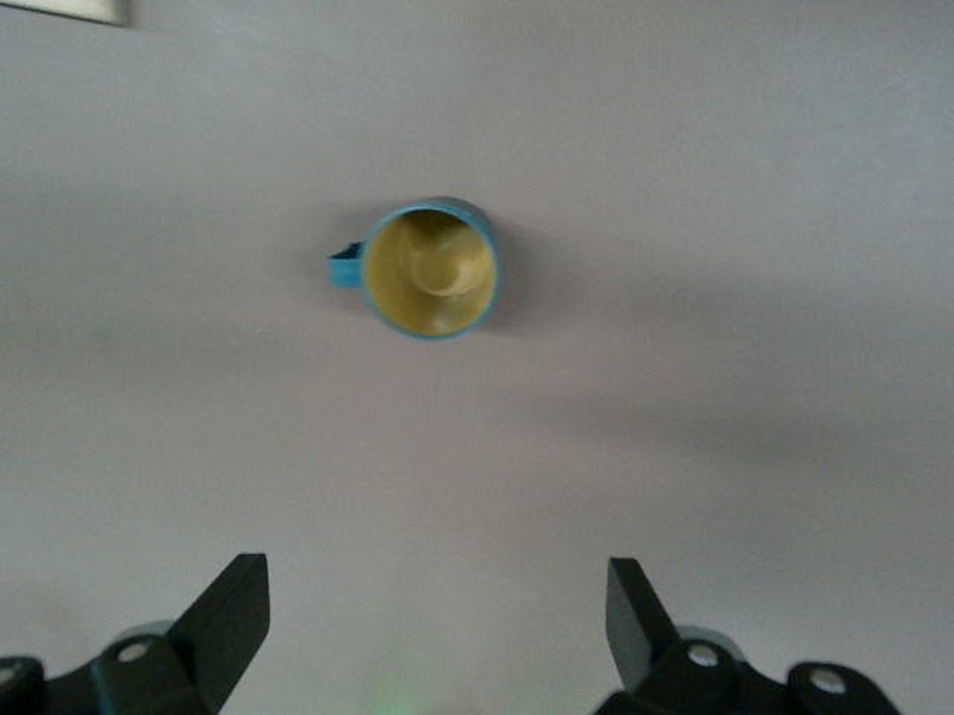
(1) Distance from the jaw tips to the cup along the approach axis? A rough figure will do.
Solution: Roughly 0.29 m
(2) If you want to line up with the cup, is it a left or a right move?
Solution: Left
